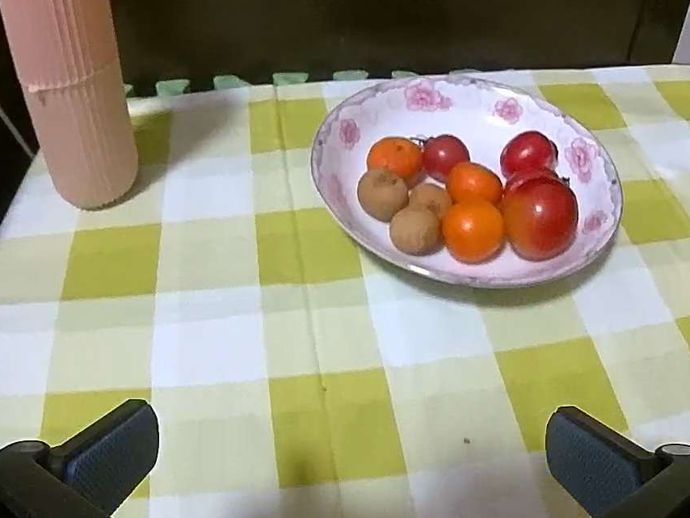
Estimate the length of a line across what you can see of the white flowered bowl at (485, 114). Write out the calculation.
True size: about 17.8 cm
Edges: (316, 135), (616, 227)
Size in pixels = sqrt((616 - 316)^2 + (227 - 135)^2) = 314 px
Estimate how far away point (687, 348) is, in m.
0.294
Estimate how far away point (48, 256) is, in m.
0.321
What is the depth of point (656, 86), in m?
0.449
